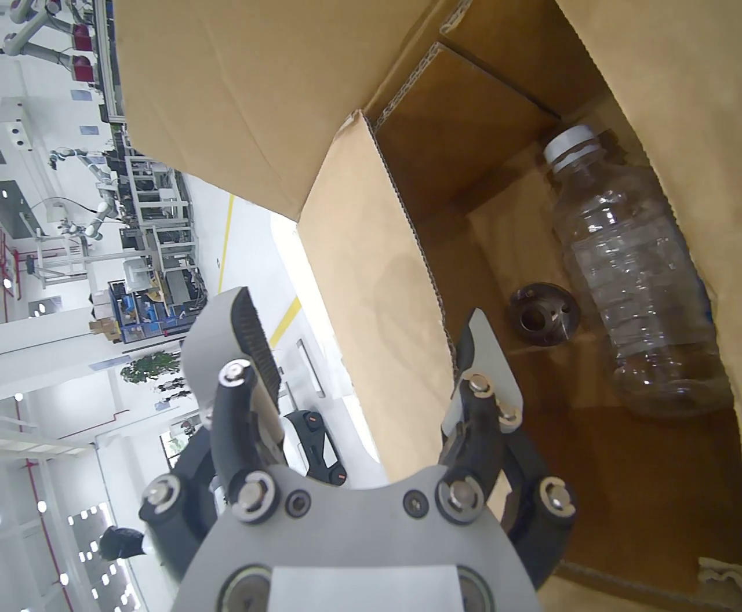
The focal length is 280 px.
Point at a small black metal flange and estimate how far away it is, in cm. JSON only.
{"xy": [545, 312], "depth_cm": 22.2}
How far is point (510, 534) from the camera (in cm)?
6.5
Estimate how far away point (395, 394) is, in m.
0.175
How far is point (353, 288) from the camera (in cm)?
18.6
